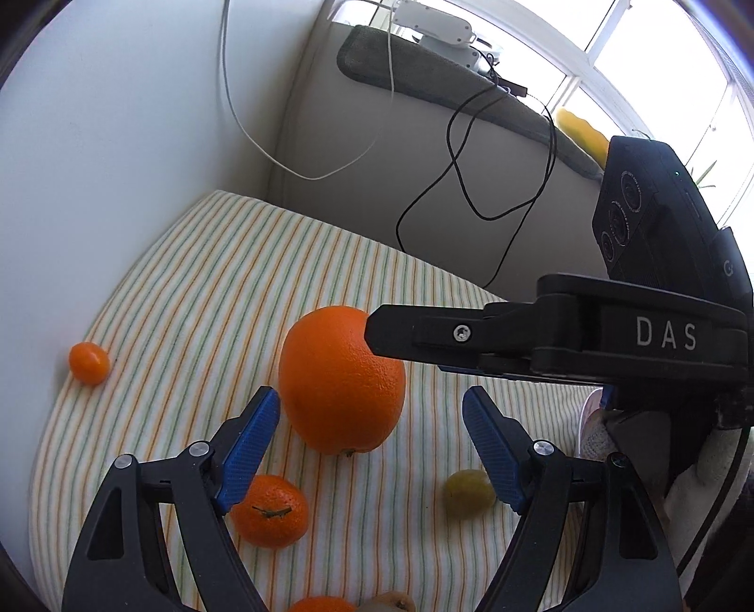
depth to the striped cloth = 15.3 centimetres.
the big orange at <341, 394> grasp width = 5.8 centimetres.
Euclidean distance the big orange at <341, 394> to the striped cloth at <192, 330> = 10.6 centimetres.
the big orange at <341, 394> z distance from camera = 11.6 centimetres.
